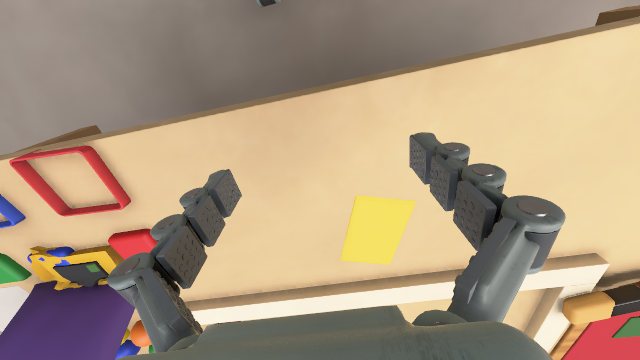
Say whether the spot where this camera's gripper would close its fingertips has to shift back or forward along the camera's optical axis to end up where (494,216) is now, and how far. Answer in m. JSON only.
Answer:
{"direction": "back", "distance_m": 0.072}

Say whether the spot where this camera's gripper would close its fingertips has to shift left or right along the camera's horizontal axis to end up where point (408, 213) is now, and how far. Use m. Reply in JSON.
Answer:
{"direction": "right", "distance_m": 0.129}

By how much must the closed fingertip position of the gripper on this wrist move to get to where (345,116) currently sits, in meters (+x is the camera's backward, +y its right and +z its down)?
(-0.107, 0.029, -0.064)

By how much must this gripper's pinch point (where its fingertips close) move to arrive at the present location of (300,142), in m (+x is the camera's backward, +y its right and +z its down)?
(-0.124, -0.023, -0.037)

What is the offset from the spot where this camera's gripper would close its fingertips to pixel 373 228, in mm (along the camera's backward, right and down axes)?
(-195, 82, 82)

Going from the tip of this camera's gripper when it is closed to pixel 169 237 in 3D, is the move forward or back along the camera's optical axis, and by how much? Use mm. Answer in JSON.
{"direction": "back", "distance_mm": 50}

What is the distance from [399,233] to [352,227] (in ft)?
0.245

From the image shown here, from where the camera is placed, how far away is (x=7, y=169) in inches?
11.61

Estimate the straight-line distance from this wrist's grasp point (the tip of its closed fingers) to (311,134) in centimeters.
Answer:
12.7

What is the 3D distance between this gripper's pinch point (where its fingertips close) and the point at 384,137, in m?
0.149

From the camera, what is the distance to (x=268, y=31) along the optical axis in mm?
834

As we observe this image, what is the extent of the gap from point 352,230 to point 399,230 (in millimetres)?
72

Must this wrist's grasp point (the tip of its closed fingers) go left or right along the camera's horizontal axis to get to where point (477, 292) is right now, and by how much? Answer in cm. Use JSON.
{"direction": "right", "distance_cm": 4.0}

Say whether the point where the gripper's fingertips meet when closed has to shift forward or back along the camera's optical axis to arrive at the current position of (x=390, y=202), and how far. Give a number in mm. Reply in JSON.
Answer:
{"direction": "forward", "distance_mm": 169}

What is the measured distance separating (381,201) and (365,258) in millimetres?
120

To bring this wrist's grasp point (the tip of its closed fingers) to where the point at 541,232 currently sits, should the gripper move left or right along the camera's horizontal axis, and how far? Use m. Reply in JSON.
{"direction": "right", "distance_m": 0.066}

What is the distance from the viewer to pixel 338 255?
14.86 inches

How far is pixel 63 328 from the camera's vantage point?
1.116 feet

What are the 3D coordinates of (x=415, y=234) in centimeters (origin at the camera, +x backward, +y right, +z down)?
(-35.1, 14.9, 8.5)

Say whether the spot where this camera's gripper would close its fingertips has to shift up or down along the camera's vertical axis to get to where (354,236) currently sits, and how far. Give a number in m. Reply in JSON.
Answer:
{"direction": "down", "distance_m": 0.097}
